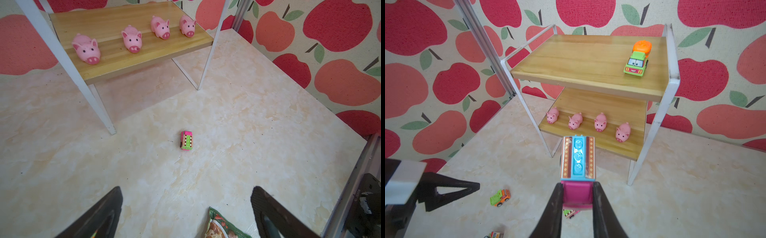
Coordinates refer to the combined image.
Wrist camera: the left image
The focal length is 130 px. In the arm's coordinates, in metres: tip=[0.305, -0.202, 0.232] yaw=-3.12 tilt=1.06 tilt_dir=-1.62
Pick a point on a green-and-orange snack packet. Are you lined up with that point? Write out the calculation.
Green-and-orange snack packet: pixel (222, 226)
Where the gripper would land if it went straight down: (172, 205)
Error right in the picture ≈ 0.100 m
Error up in the picture ≈ -0.035 m
Picture right, in the arm's axes = (cos(yaw), sin(yaw)) = (cos(-3.12), sin(-3.12)) = (-1.000, -0.022)
Picture up, in the arm's axes = (-sin(yaw), cos(yaw)) = (0.022, -1.000)
Move = error right × picture right + error up × picture up = 0.100 × (-1.000, -0.022) + (-0.035) × (0.022, -1.000) = (-0.101, 0.033) m
New position = tip + move = (0.305, -0.202) + (-0.101, 0.033) = (0.204, -0.169) m
Distance to move = √((-0.101)² + 0.033²) = 0.106 m
Lined up (within 0.02 m)? 0.106 ≥ 0.02, so no
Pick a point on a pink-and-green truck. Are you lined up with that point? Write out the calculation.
Pink-and-green truck: pixel (186, 141)
Where the gripper would land if it went straight down: (172, 205)
Error right in the picture ≈ 0.027 m
Error up in the picture ≈ 0.120 m
Picture right, in the arm's axes = (cos(yaw), sin(yaw)) = (cos(-3.12), sin(-3.12)) = (-1.000, -0.022)
Picture up, in the arm's axes = (-sin(yaw), cos(yaw)) = (0.022, -1.000)
Move = error right × picture right + error up × picture up = 0.027 × (-1.000, -0.022) + 0.120 × (0.022, -1.000) = (-0.024, -0.121) m
New position = tip + move = (0.305, -0.202) + (-0.024, -0.121) = (0.281, -0.323) m
Distance to move = √((-0.024)² + (-0.121)²) = 0.123 m
Lined up (within 0.02 m)? 0.123 ≥ 0.02, so no
